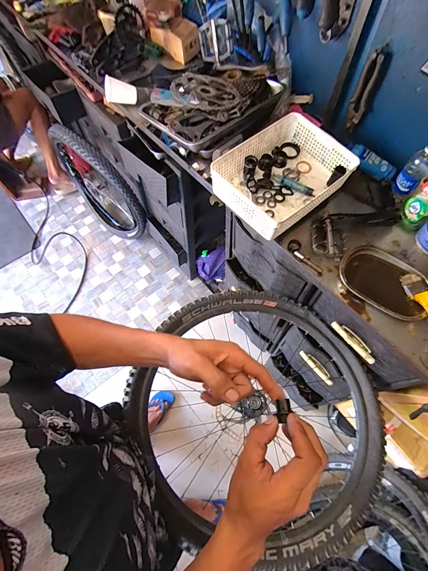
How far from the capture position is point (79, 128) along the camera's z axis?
1.55 meters

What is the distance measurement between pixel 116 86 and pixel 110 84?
0.076 feet

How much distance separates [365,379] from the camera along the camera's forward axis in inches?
28.07

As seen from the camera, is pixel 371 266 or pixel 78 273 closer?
pixel 371 266

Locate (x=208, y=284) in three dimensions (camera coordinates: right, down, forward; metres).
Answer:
(-0.029, 0.012, 1.643)

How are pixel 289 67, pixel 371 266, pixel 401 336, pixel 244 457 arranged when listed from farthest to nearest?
pixel 371 266, pixel 289 67, pixel 401 336, pixel 244 457

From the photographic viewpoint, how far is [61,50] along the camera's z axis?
4.008 feet

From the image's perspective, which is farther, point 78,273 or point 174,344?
point 78,273

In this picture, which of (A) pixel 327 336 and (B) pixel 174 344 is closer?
(B) pixel 174 344

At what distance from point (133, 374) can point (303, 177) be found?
2.381ft

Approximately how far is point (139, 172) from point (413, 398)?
121.9cm

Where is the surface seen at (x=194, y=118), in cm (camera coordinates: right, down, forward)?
(-5.4, -45.8, 81.1)

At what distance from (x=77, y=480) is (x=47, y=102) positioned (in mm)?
1650

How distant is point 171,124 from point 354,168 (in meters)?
0.51

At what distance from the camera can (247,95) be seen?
891 millimetres

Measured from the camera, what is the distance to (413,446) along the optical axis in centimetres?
83.5

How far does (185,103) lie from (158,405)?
1.21 m

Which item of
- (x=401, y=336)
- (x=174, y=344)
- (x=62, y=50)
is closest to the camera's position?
(x=174, y=344)

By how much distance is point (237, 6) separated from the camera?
32.62 inches

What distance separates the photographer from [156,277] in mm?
1693

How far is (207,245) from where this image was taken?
1.52 m

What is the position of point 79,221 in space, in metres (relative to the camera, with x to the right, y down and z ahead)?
(-0.906, -0.408, 1.884)

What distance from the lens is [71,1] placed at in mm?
1303
